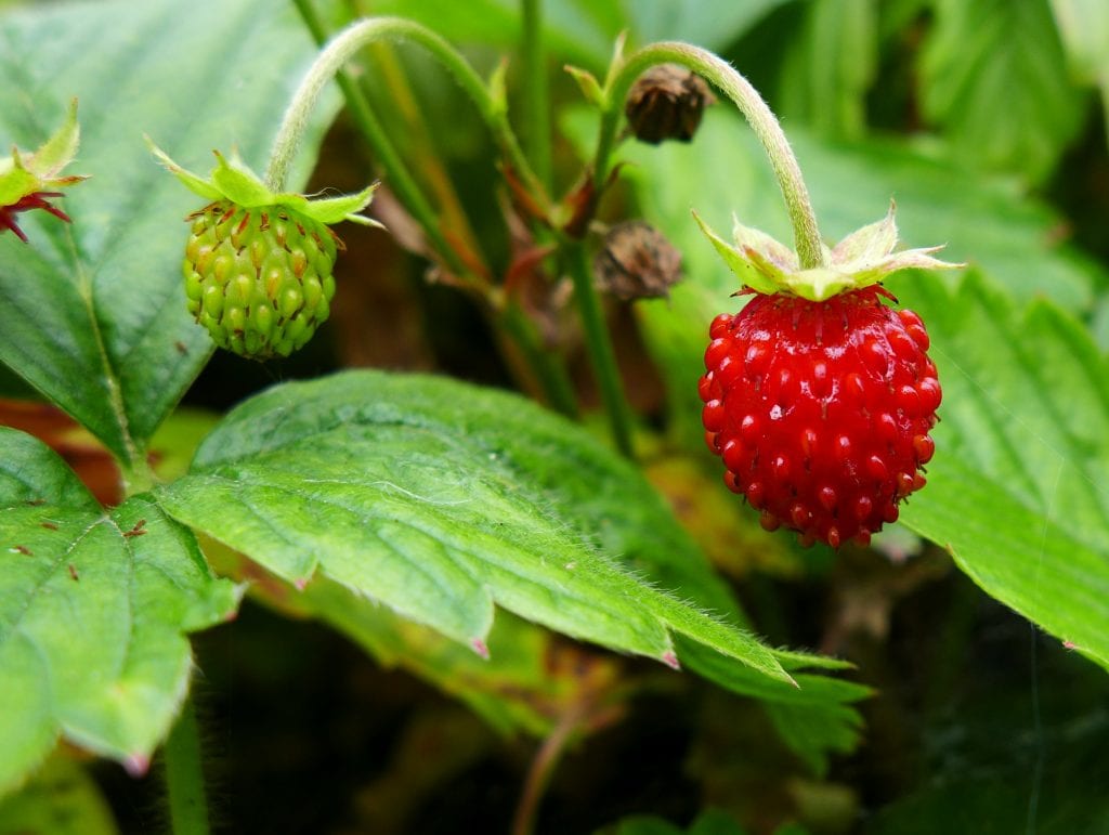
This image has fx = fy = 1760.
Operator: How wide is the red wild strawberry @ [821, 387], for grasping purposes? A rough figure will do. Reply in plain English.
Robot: Maybe 1 cm.
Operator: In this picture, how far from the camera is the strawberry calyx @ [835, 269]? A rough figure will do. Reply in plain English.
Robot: Maybe 9 cm.
